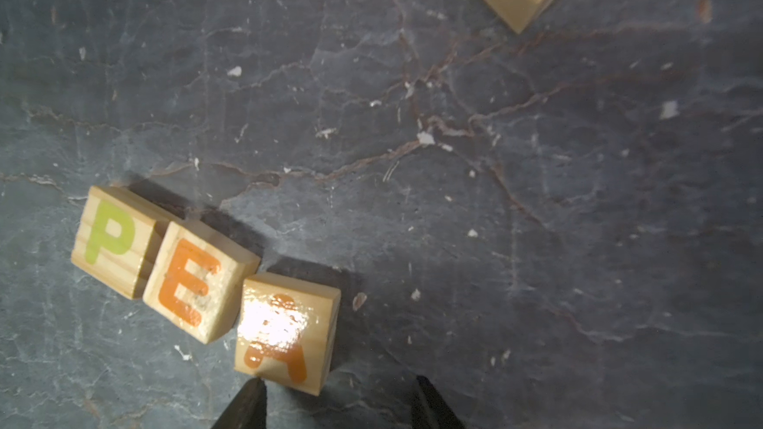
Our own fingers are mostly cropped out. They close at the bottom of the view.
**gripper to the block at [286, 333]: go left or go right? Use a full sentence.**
For alignment with the block at [286, 333], the direction of travel is left.

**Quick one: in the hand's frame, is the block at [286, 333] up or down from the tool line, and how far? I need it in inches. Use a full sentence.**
In the end effector's frame, the vertical correction needed to align with the block at [286, 333] is 0.8 inches up.

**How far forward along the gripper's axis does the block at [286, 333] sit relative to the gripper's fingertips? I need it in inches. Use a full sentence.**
Measured along the approach axis, the fingertips are short of the block at [286, 333] by 0.3 inches.

